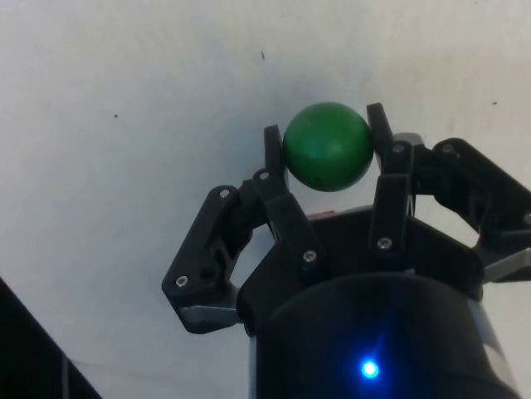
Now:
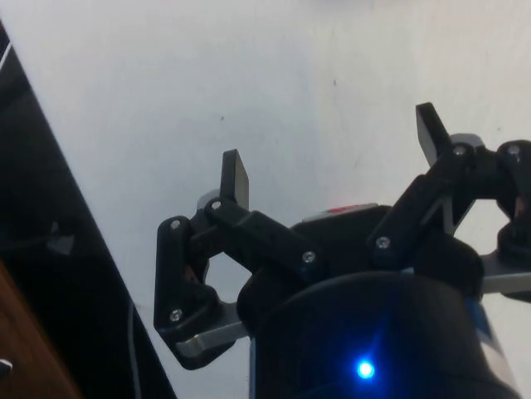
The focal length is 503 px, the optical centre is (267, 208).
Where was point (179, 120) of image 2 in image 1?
[58, 124]
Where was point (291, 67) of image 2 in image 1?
[198, 39]
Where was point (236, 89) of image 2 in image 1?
[126, 75]
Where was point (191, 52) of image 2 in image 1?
[51, 28]
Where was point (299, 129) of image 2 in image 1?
[223, 123]
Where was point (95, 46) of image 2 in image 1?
out of view
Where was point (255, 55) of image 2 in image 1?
[143, 24]
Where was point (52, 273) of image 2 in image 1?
out of view
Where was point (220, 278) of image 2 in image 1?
[155, 310]
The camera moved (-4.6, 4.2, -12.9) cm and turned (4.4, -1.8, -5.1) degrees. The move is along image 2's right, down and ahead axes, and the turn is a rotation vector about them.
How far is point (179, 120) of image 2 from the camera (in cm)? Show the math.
Match in image 1: (58, 124)
Lens distortion: small
With the camera's turn undone = (58, 124) rotated by (-4.4, 1.8, 5.1) degrees = (85, 147)
Parallax in x = 85 - 179 = -94 px
Pixels from centre = 85 - 267 = -182 px
Depth = (focal length × move right - pixels from centre × move ahead) / parallax = (503 × (-4.6) - (-182) × (-12.9)) / (-94) = (-2313.8 - 2347.8) / (-94) = -4661.6 / (-94) = 49.6 cm
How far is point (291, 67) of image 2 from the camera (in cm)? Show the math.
Match in image 1: (198, 39)
Lens distortion: small
With the camera's turn undone = (198, 39) rotated by (-4.4, 1.8, 5.1) degrees = (229, 77)
Parallax in x = 229 - 291 = -62 px
Pixels from centre = 229 - 267 = -38 px
Depth = (focal length × move right - pixels from centre × move ahead) / parallax = (503 × (-4.6) - (-38) × (-12.9)) / (-62) = (-2313.8 - 490.2) / (-62) = -2804 / (-62) = 45.2 cm
